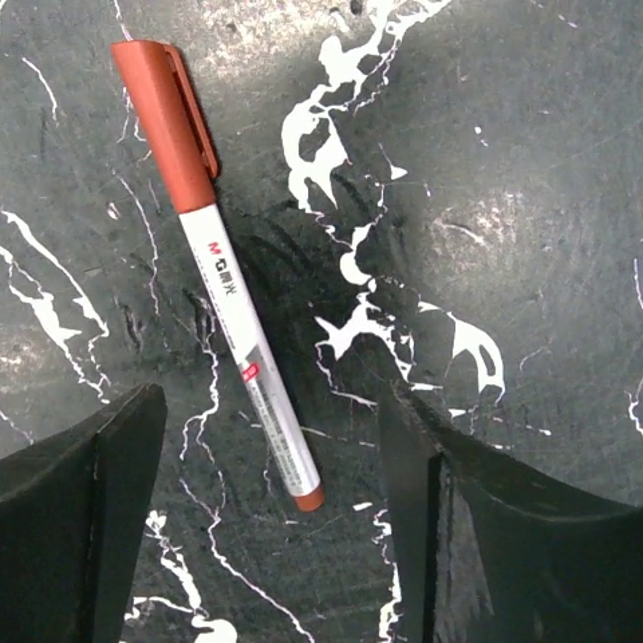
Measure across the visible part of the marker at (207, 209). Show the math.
True span ≈ 13.9 cm
Opposite edges: (140, 40), (323, 498)
Span in the image = √((323 - 140)² + (498 - 40)²) = 493 px
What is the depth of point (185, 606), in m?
0.22
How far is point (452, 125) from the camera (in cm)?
14.5
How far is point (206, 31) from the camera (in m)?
0.14
